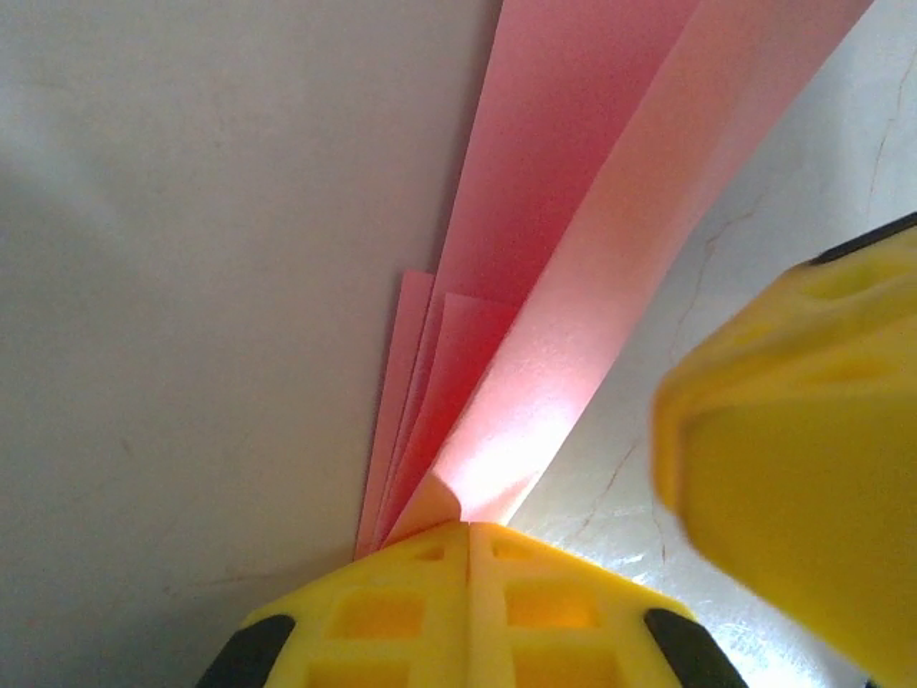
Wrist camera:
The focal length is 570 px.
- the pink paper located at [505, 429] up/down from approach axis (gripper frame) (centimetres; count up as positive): 2.1
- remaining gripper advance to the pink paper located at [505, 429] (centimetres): 0.6
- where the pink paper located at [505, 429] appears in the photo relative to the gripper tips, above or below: above
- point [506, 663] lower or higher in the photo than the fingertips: lower
